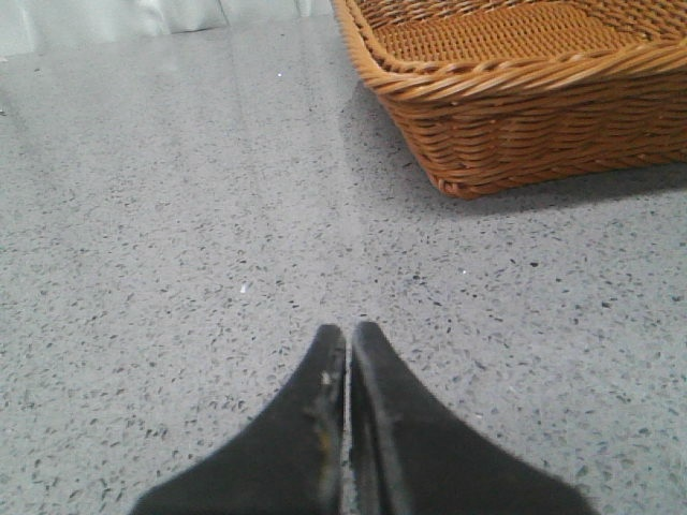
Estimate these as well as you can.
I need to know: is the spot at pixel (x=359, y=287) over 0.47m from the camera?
no
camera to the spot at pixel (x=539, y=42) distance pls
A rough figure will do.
38cm
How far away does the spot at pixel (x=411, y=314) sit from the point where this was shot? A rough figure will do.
19cm
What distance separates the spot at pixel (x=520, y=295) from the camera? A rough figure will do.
19cm
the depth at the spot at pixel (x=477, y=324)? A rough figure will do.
18cm
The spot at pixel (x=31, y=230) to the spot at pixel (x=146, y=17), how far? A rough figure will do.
40cm
